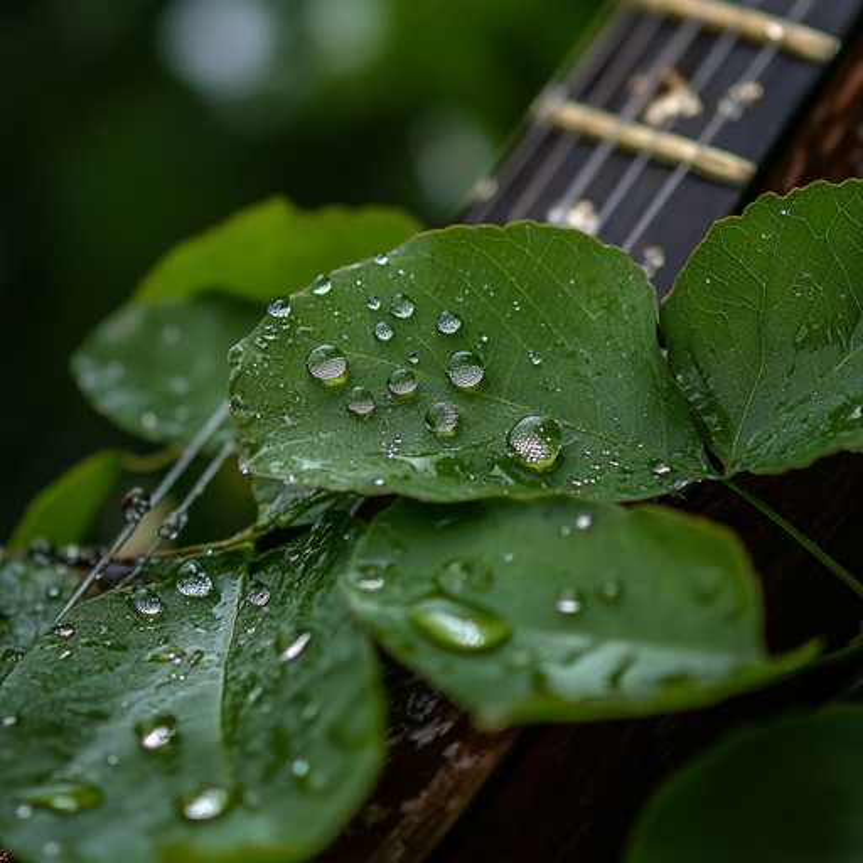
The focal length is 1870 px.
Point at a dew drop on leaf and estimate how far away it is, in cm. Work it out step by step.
Position in the image: (459, 626)
Edges: (408, 612), (508, 636)
Size in pixels = sqrt((508 - 408)^2 + (636 - 612)^2) = 103 px
True size ≈ 1.3 cm
Distance = focal length * true size / size in pixels = 1870 * 1.3 / 103 = 23.6 cm
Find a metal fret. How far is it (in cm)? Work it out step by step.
Position in the image: (648, 140)
Edges: (538, 107), (752, 176)
Size in pixels = sqrt((752 - 538)^2 + (176 - 107)^2) = 225 px
True size ≈ 4.7 cm
Distance = focal length * true size / size in pixels = 1870 * 4.7 / 225 = 39.1 cm
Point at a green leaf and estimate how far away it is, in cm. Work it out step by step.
Position in the image: (467, 375)
Edges: (231, 378), (666, 371)
Size in pixels = sqrt((666 - 231)^2 + (378 - 371)^2) = 435 px
True size ≈ 6.5 cm
Distance = focal length * true size / size in pixels = 1870 * 6.5 / 435 = 27.9 cm
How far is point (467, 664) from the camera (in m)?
0.236
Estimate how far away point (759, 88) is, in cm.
38.7
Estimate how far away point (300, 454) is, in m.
0.271
